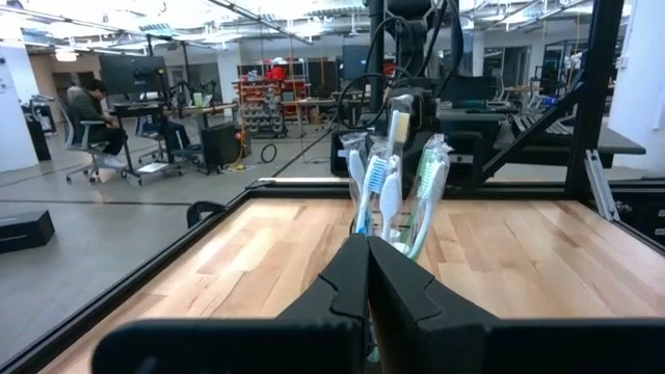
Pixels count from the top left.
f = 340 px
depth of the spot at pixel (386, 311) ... 79 mm
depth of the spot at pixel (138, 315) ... 385 mm
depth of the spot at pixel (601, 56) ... 572 mm
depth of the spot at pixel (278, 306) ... 395 mm
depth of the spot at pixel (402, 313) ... 66 mm
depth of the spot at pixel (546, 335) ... 35 mm
